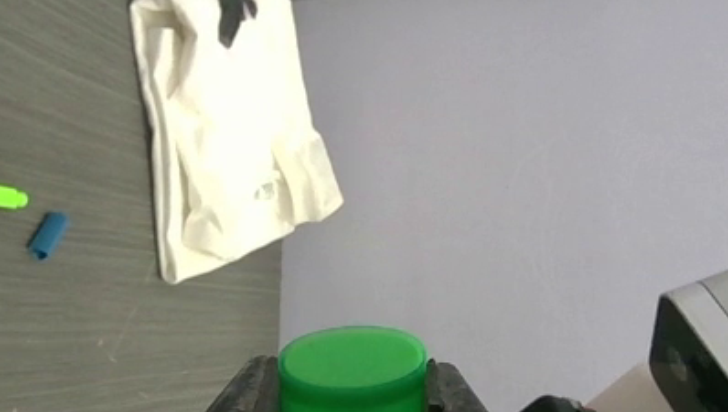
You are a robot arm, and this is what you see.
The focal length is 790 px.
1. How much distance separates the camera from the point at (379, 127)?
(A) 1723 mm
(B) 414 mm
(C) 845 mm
C
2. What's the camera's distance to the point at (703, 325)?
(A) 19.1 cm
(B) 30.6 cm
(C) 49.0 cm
A
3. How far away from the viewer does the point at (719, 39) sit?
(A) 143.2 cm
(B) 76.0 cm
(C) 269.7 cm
B
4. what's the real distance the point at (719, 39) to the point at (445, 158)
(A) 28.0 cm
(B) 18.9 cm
A
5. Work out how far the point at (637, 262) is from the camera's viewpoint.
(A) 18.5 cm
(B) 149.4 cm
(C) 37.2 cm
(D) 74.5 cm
D
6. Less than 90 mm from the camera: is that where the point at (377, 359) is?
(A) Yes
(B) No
B
